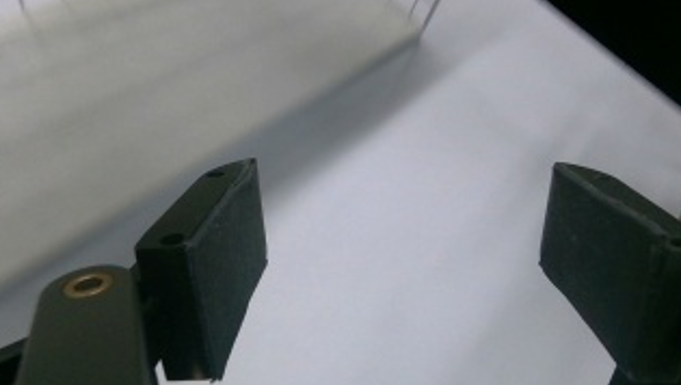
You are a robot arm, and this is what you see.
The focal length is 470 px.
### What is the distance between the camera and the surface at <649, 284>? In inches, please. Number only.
2.8

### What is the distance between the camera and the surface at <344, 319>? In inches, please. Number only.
11.1

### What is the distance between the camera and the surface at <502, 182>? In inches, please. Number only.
14.8

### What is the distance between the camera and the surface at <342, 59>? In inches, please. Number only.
14.9

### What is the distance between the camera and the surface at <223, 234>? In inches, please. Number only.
3.4

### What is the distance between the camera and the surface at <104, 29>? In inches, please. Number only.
12.9

